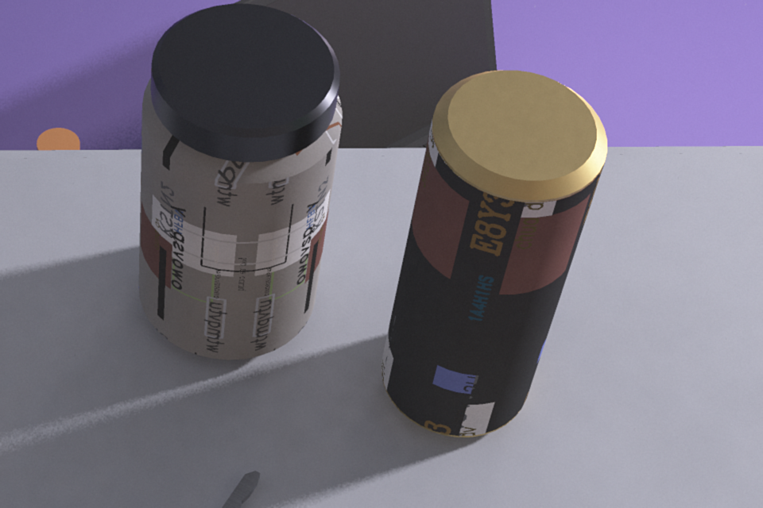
Operator: I want to know how far the jar at x=236, y=178 is from the camera.
Robot: Close to 527 millimetres.
Operator: Along the viewing direction, how far away is the spot at x=761, y=232?
Robot: Its depth is about 676 millimetres.
Operator: What's the depth to the can at x=489, y=248?
Robot: Estimated at 514 millimetres.
